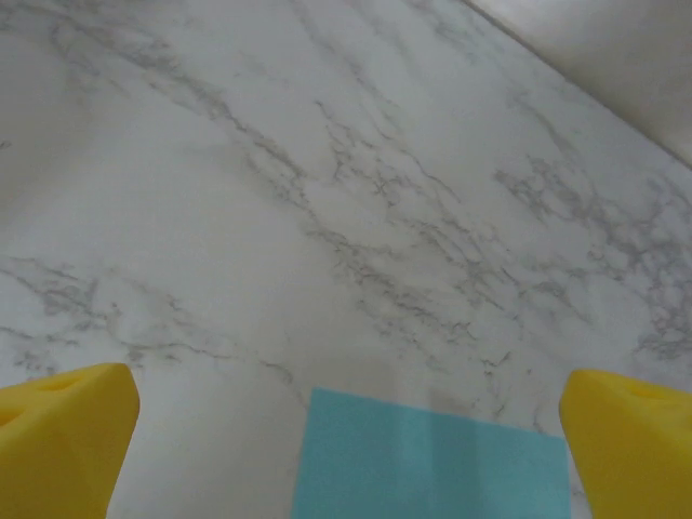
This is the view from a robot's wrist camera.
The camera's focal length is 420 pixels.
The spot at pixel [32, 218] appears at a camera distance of 17.3 cm.
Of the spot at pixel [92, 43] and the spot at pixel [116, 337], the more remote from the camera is the spot at pixel [92, 43].
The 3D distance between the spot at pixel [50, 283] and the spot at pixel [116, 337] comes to 3.3 cm.
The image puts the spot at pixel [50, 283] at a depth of 16.9 cm.
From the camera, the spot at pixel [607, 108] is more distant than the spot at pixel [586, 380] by 38.0 cm.
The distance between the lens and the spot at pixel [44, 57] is 19.3 cm.
